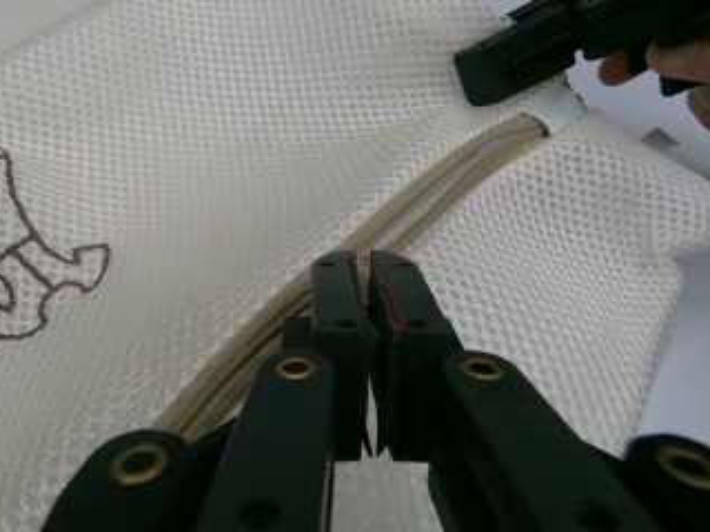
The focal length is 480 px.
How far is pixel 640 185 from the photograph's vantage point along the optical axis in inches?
7.18

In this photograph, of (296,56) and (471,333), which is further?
(296,56)

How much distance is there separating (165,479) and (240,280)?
96 mm

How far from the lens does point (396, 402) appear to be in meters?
0.079

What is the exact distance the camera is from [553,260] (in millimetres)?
173

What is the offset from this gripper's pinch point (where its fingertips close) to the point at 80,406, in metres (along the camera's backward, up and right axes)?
(-0.004, -0.029, -0.070)

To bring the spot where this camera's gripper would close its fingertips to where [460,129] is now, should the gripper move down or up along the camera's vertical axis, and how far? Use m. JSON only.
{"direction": "up", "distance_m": 0.059}

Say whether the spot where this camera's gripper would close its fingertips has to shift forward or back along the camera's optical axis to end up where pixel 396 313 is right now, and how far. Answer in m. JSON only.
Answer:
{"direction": "back", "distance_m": 0.031}

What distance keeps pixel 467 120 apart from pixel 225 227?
10.2cm

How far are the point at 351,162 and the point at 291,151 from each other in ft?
0.093

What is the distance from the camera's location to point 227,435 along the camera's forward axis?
2.63 inches

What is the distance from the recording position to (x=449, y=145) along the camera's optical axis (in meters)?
0.181

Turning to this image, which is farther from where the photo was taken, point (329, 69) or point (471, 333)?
point (329, 69)

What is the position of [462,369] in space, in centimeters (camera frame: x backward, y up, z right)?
(-7.2, -1.5, 1.5)

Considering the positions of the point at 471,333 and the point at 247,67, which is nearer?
the point at 471,333

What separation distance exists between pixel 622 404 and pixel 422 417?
0.352ft

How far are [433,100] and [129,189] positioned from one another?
0.128 metres

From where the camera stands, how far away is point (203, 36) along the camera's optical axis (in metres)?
0.197

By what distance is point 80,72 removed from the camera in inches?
7.26

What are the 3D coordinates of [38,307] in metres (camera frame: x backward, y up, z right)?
(-0.158, -0.014, -0.111)

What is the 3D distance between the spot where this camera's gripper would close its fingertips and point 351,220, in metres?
0.042

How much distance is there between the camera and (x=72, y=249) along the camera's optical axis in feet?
0.557

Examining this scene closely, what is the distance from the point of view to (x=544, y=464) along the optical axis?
0.182ft

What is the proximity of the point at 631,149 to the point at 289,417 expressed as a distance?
7.08 inches

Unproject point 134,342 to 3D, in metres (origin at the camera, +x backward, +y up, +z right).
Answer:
(-0.137, -0.023, -0.066)
